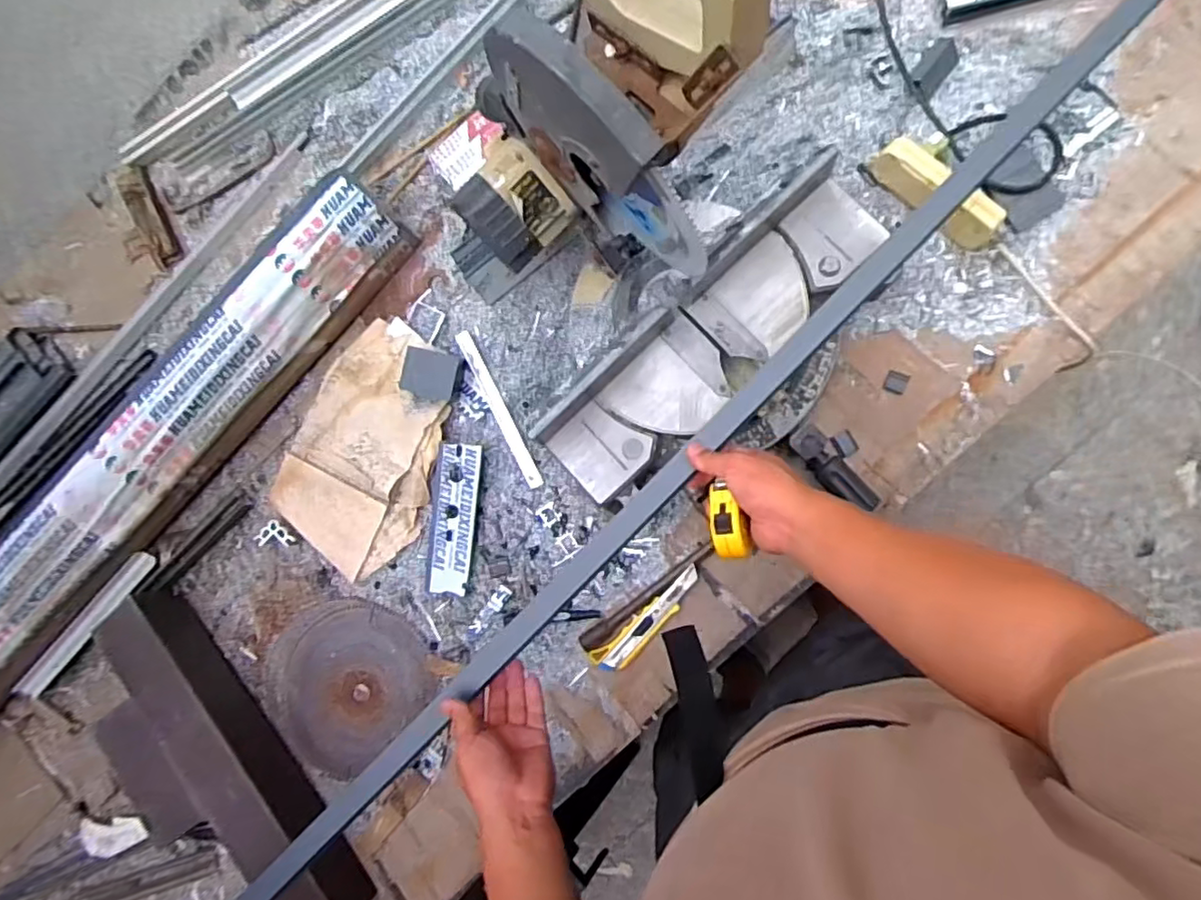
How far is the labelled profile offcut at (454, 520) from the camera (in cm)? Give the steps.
Opposite edges: (461, 443), (444, 594)
Real size across the line of sight ≈ 21.0 cm
Apparent size = √((461 − 444)² + (594 − 443)²) = 152 px
Focal length ≈ 640 px
Depth = focal length × real size / apparent size = 640 × 21.0 / 152 = 88.4 cm
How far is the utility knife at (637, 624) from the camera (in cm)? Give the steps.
Opposite edges: (593, 664), (698, 574)
Real size across the line of sight ≈ 18.1 cm
Apparent size = √((698 − 593)² + (664 − 574)²) = 138 px
Depth = focal length × real size / apparent size = 640 × 18.1 / 138 = 83.9 cm
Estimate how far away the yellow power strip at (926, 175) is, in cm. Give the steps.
Opposite edges: (882, 149), (998, 240)
Real size across the line of sight ≈ 18.0 cm
Apparent size = √((998 − 882)² + (240 − 149)²) = 147 px
Depth = focal length × real size / apparent size = 640 × 18.0 / 147 = 78.4 cm
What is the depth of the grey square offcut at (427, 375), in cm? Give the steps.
Opposite edges: (400, 374), (462, 374)
Real size across the line of sight ≈ 8.6 cm
Apparent size = 462 − 400 = 62 px
Depth = focal length × real size / apparent size = 640 × 8.6 / 62 = 88.8 cm
